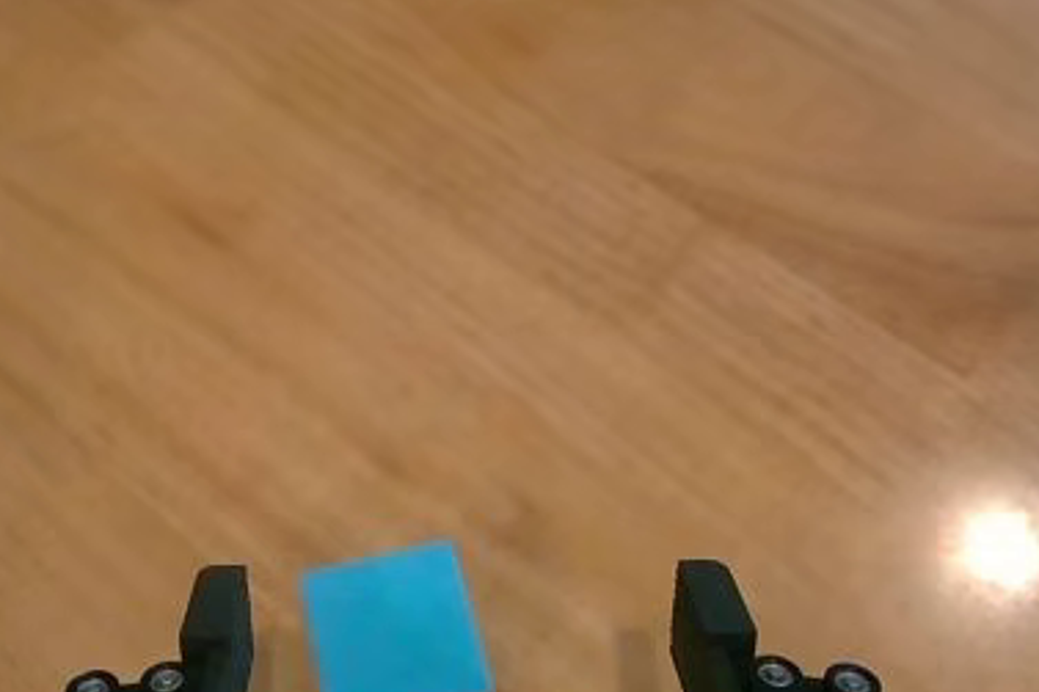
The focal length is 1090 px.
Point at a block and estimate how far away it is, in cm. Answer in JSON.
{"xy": [403, 679], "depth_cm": 19.2}
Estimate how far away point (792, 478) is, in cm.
24.7
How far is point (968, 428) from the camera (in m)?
0.254
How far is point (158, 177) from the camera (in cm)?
29.2
